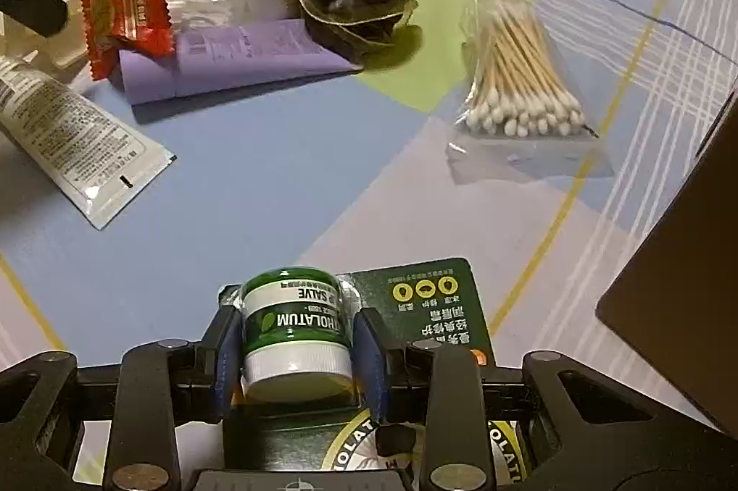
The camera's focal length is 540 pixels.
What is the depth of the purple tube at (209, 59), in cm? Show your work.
True size ≈ 9.4 cm
Edge pixels: (118, 73), (320, 44)
Size in pixels = √((320 - 118)² + (73 - 44)²) = 204 px
Depth = focal length · true size / size in pixels = 540 · 9.4 / 204 = 24.9 cm
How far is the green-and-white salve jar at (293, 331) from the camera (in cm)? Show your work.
True size ≈ 3.4 cm
Edge pixels: (289, 268), (299, 403)
Size in pixels = √((299 - 289)² + (403 - 268)²) = 135 px
Depth = focal length · true size / size in pixels = 540 · 3.4 / 135 = 13.6 cm
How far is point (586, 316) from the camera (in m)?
0.167
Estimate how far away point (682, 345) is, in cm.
13.5
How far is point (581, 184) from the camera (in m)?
0.201
